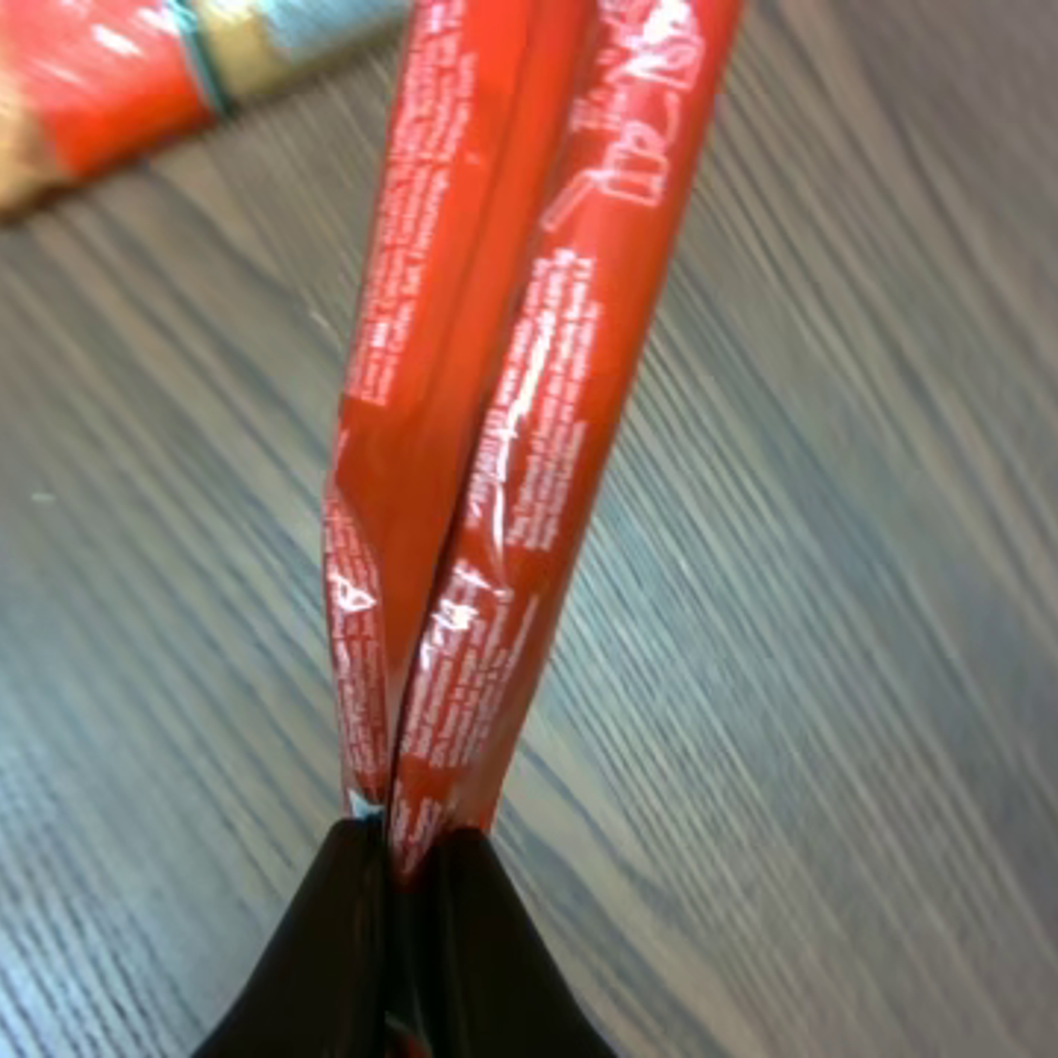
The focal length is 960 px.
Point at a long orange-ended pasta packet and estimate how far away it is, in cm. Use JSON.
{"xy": [448, 783], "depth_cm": 8.8}
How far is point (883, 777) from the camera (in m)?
0.230
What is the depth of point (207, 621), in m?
0.237
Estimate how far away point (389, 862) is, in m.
0.085
